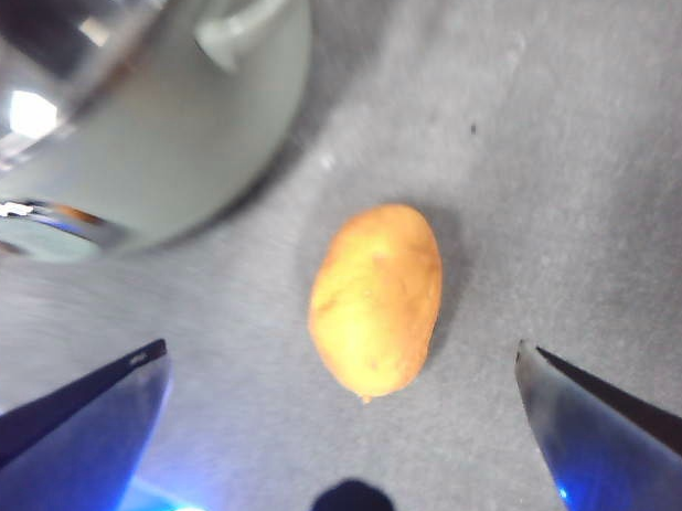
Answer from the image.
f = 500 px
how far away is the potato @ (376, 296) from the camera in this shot About 22.5 centimetres
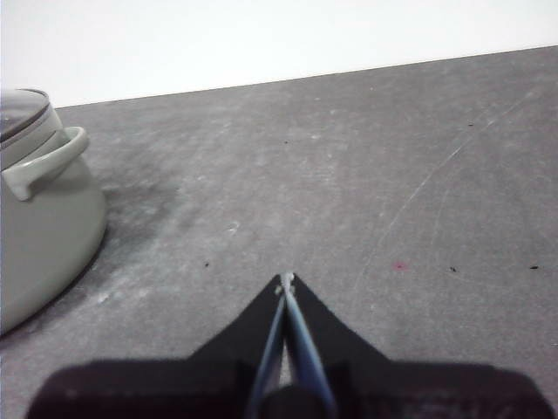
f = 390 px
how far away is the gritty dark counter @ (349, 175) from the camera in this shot About 42.0 centimetres
